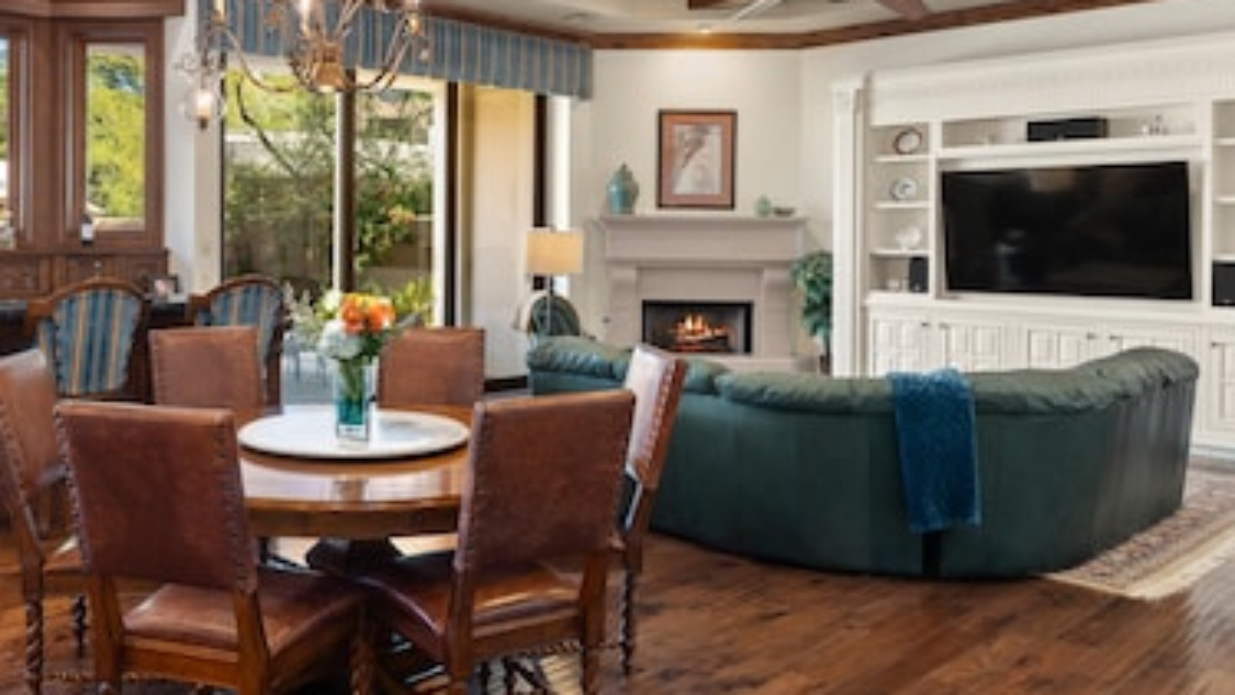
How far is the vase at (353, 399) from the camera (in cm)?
329.3
